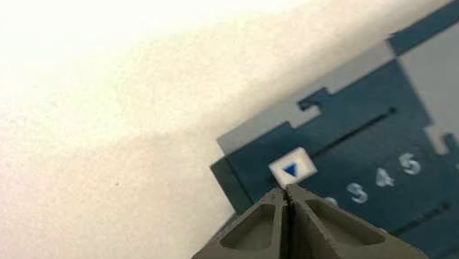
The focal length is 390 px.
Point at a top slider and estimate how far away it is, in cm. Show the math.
Pixel: (282, 172)
Endpoints: (276, 178), (309, 158)
Span in pixels = √((309 - 276)² + (178 - 158)²) = 39 px
Real span ≈ 2.0 cm
Depth = focal length · real span / span in pixels = 390 · 2.0 / 39 = 20.0 cm
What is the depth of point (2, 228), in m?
0.306
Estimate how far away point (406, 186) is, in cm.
19.7
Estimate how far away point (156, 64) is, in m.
0.286
